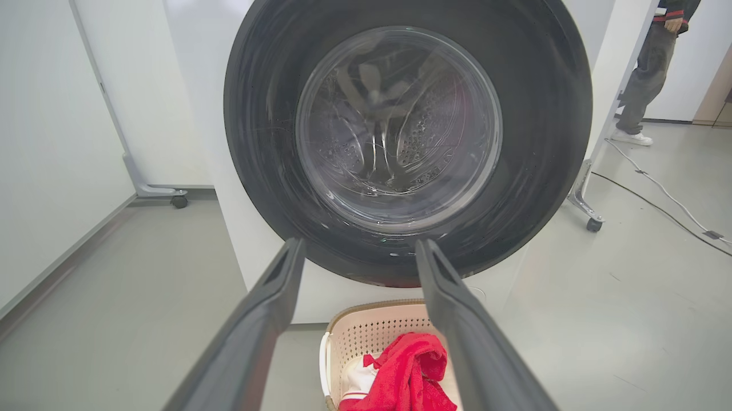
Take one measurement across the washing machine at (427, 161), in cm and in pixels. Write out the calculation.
Actual size ≈ 52.0 cm
Edge pixels: (207, 161), (581, 161)
Size in pixels = 581 - 207 = 374 px
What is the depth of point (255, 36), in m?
0.334
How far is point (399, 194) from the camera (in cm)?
50.6
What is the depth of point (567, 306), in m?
0.727
